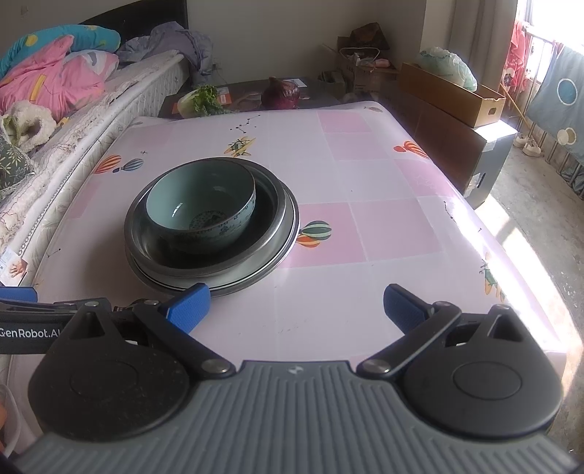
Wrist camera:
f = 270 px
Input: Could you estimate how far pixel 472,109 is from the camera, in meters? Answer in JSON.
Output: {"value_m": 0.736}
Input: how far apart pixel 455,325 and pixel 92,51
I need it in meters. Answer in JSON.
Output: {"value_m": 1.365}
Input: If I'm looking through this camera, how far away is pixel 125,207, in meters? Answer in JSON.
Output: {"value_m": 0.347}
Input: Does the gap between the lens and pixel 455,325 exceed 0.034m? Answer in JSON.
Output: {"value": true}
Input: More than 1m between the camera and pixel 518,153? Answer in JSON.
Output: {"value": true}
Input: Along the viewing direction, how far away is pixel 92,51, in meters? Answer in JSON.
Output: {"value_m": 0.735}
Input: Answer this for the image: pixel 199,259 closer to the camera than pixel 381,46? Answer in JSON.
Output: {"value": true}
